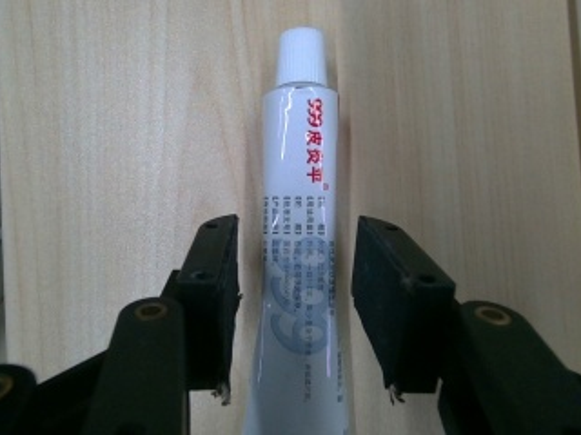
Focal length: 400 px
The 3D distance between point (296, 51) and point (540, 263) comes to 96 millimetres.
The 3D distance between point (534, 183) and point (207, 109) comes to 103 millimetres.
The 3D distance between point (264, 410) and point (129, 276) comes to 58 millimetres.
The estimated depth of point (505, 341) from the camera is 64 millimetres.
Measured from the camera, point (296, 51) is 108 millimetres away.
